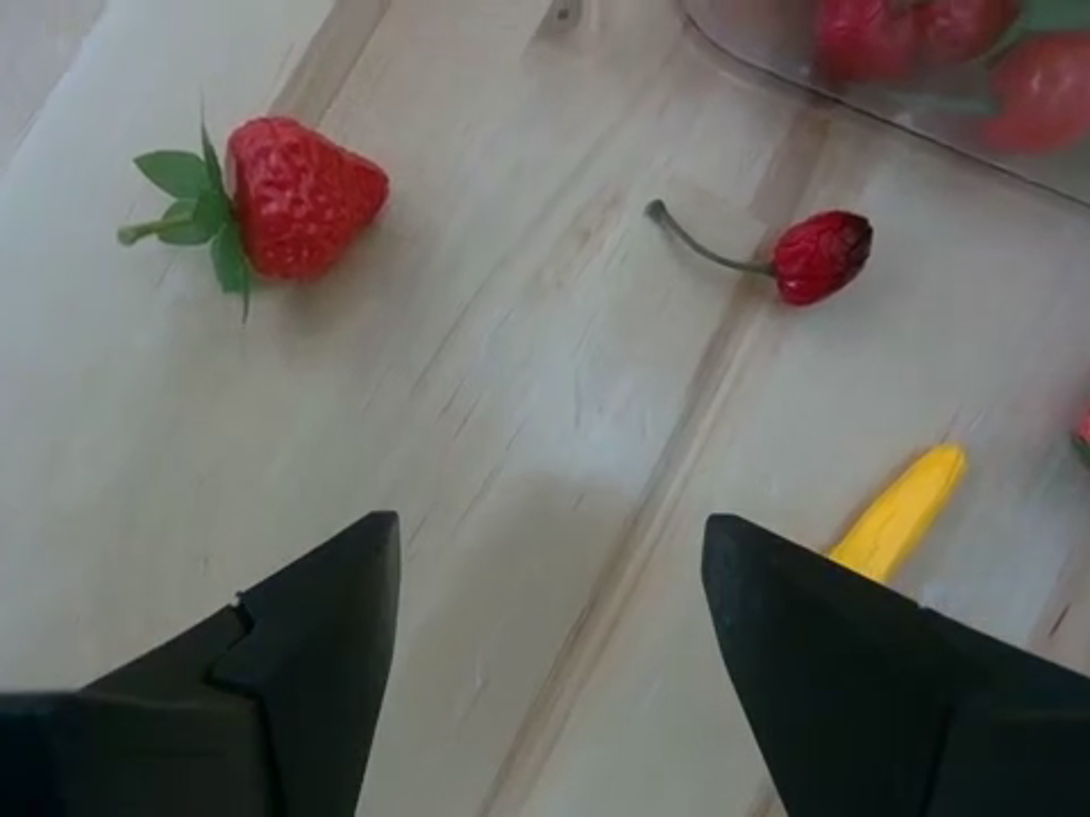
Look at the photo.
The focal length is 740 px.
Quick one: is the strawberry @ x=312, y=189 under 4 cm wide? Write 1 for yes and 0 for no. 1
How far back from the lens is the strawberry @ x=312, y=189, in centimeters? about 14 cm
